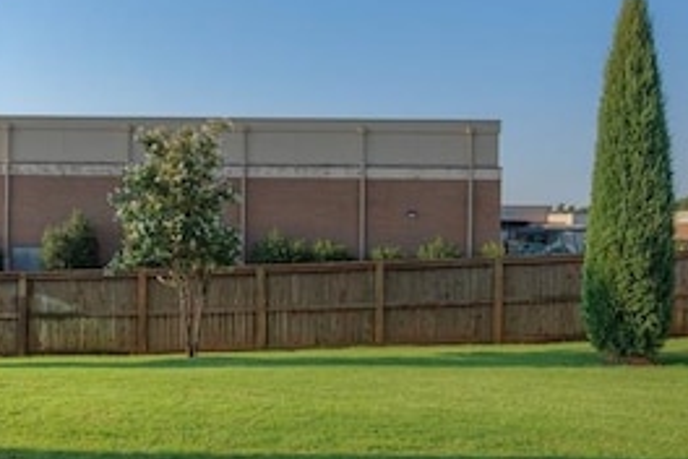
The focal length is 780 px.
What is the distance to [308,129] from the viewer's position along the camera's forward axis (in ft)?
73.8

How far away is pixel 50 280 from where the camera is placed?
497 inches

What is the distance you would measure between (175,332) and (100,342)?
4.21 ft

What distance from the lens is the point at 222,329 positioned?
13.2 meters

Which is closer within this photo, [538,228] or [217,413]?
[217,413]

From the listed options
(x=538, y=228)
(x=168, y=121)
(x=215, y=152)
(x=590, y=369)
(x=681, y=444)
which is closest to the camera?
(x=681, y=444)

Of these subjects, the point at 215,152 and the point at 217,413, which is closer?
the point at 217,413

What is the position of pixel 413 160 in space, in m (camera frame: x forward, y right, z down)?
(23.01, 1.85, -1.99)

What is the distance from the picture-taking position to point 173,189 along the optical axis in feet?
39.3

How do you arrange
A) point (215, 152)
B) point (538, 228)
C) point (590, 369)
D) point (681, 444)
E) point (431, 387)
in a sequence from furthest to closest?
point (538, 228), point (215, 152), point (590, 369), point (431, 387), point (681, 444)

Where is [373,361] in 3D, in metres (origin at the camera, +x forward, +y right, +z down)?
(10.85, 0.35, 1.81)

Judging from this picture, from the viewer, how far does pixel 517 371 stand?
9.98 m

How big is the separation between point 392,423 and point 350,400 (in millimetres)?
1055

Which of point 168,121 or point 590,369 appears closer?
point 590,369

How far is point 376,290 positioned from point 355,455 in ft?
28.2

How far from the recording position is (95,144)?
21418 mm

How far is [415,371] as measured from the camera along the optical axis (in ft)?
31.9

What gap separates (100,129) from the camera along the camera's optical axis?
21.5 meters

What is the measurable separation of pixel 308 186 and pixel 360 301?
354 inches

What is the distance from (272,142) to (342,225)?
10.3 ft

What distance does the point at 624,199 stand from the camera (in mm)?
11673

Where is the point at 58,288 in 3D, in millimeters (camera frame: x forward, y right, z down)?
(12660, -4869, 998)

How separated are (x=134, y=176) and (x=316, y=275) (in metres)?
3.65
